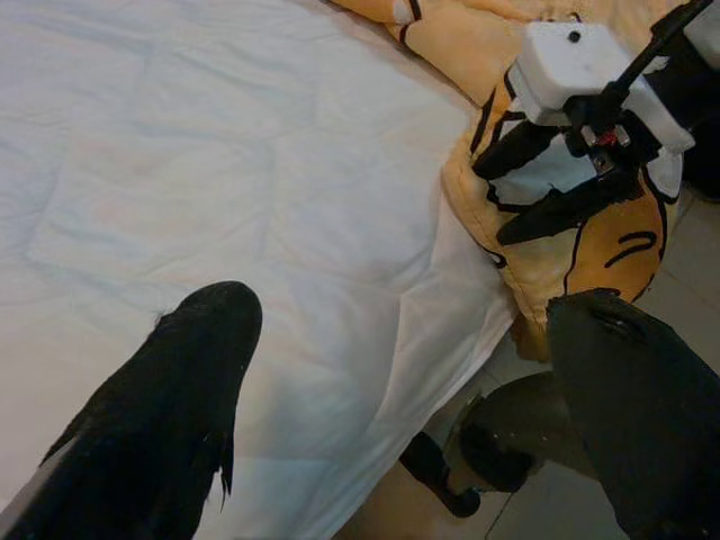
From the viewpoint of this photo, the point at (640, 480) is 2.7 inches away.
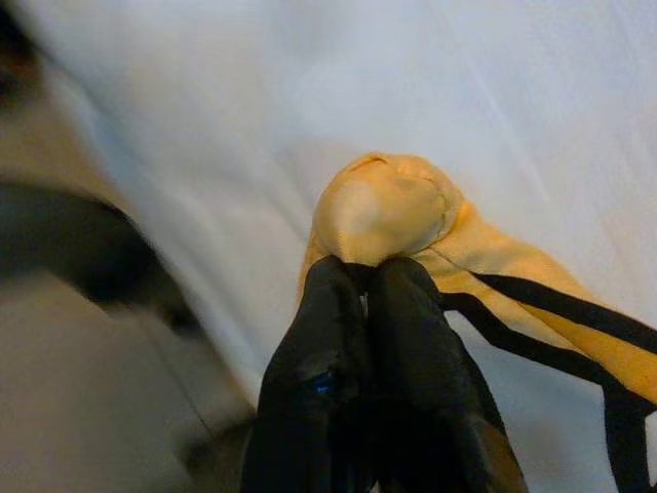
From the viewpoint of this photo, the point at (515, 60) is 5.0 inches away.
